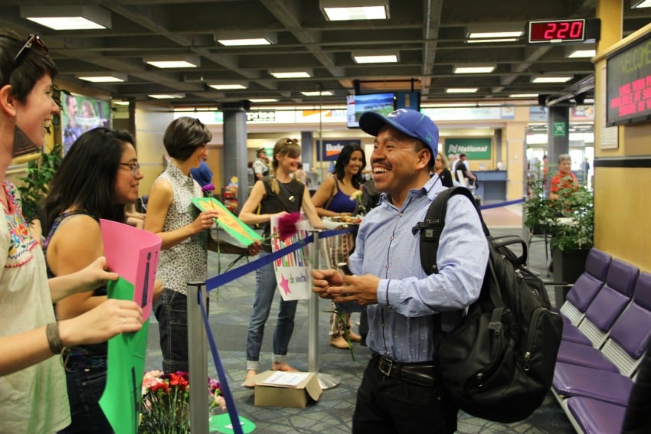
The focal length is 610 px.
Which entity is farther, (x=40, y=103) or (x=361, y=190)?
(x=361, y=190)

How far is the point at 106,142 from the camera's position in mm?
2053

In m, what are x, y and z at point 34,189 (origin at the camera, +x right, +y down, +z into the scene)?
(-2.83, -0.27, 6.00)

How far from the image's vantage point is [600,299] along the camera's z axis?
4.31 metres

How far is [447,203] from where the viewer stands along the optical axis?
1942mm

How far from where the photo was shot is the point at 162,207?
9.40 feet

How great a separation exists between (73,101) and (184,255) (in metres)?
11.5

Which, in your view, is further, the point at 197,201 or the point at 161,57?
the point at 161,57

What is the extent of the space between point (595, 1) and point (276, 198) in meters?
4.94

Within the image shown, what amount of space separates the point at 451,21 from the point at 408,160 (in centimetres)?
655

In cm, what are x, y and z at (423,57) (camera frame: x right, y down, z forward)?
(172, -278, 1074)

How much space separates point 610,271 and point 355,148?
2.30m

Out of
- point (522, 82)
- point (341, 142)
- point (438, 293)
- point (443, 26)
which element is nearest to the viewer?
point (438, 293)

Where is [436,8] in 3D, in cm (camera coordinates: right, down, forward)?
(130, -245, 719)

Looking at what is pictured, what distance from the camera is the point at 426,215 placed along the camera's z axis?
1958 mm

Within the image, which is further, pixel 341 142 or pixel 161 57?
pixel 341 142

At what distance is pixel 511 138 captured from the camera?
26.6m

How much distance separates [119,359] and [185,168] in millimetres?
1932

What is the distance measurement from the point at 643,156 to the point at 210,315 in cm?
446

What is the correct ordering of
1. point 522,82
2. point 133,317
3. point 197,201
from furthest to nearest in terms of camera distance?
point 522,82 → point 197,201 → point 133,317

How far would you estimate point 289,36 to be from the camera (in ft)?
30.4

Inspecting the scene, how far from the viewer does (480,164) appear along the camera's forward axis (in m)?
29.0

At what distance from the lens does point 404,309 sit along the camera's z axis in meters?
1.85
